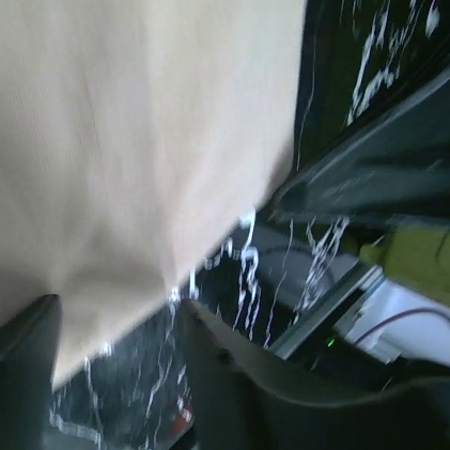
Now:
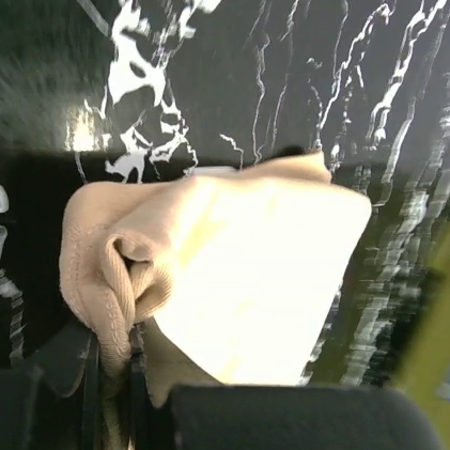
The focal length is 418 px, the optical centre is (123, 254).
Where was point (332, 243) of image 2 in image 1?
out of view
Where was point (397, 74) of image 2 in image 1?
out of view
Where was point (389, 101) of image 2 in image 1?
out of view
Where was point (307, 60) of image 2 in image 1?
out of view
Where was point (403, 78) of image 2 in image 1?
out of view
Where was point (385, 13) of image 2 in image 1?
out of view
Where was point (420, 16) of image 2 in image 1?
out of view
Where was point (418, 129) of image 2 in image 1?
out of view
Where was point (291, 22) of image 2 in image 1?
out of view
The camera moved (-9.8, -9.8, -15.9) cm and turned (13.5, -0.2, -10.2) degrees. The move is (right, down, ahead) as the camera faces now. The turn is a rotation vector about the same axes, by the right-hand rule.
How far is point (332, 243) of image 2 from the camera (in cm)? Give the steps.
Same point in image 1: out of view, so can't triangulate
Estimated depth ≈ 25.5 cm
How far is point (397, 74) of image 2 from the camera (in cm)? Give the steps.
Same point in image 1: out of view, so can't triangulate
Estimated depth ≈ 27.7 cm
